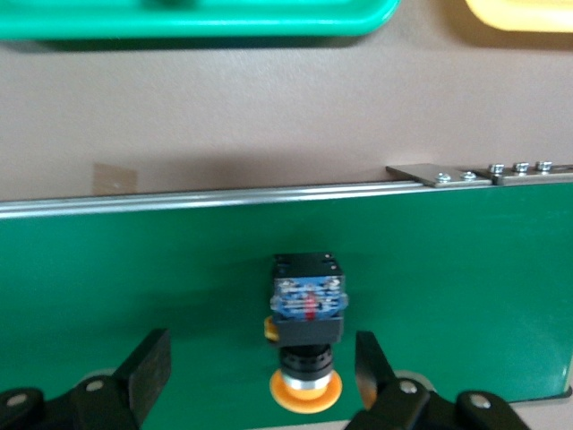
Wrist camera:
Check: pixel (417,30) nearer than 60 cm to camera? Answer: yes
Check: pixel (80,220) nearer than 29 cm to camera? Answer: yes
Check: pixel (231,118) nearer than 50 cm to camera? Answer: yes
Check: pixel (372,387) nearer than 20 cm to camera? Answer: yes
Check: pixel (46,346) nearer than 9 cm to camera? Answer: no
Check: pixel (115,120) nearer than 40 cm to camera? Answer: yes
